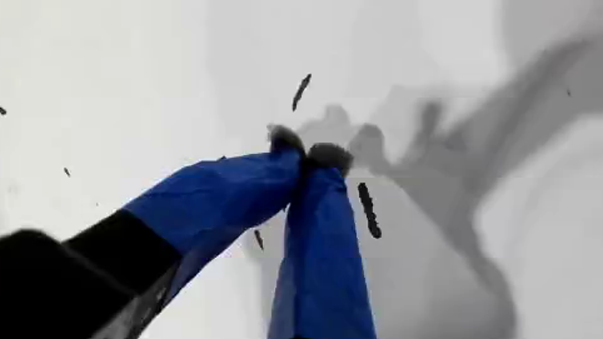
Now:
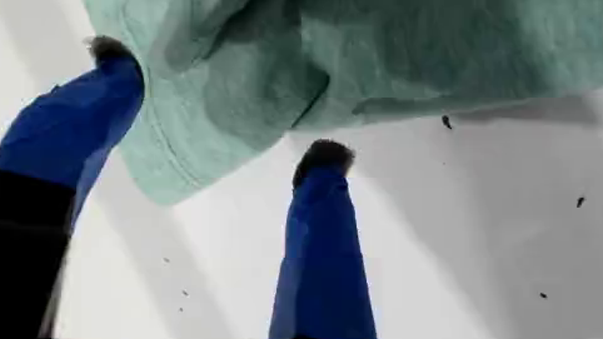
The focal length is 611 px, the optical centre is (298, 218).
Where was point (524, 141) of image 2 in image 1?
out of view
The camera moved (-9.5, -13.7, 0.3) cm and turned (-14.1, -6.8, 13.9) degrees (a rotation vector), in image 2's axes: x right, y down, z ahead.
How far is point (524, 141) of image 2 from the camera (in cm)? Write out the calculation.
In image 1: out of view, so can't triangulate
Depth by eye ≈ 17.1 cm
